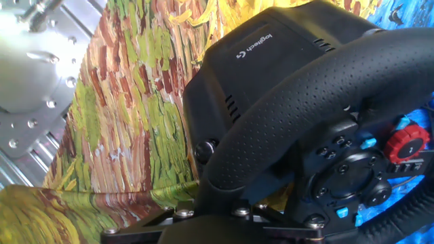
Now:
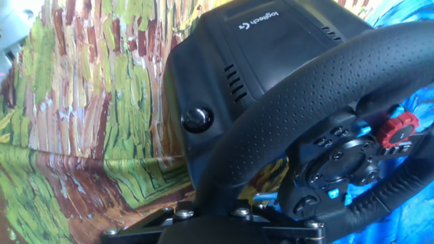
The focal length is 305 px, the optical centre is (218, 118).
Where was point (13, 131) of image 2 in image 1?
[78, 176]
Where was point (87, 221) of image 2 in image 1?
out of view
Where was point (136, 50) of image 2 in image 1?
[163, 88]
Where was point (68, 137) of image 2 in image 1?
[121, 175]
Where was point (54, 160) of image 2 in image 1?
[110, 200]
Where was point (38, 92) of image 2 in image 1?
[92, 140]
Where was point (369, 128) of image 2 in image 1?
[374, 140]
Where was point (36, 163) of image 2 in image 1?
[97, 205]
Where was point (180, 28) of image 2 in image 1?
[198, 60]
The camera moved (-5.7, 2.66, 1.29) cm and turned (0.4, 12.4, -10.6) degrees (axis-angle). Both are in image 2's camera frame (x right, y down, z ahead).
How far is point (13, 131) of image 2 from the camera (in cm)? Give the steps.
In image 1: (78, 176)
Lens distortion: small
With the camera's turn undone = (78, 176) rotated by (-0.4, -12.4, 10.6) degrees = (-23, 149)
Shift in x = -23 - 13 = -36 px
Pixels from centre = -23 - 218 = -241 px
Depth = (focal length * move right - pixels from centre * move ahead) / shift = (305 * (-5.7) - (-241) * 1.29) / (-36) = (-1738.5 - (-310.89)) / (-36) = -1427.61 / (-36) = 39.7 cm
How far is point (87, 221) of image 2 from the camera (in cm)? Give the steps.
In image 1: out of view, so can't triangulate
Depth ≈ 40.5 cm
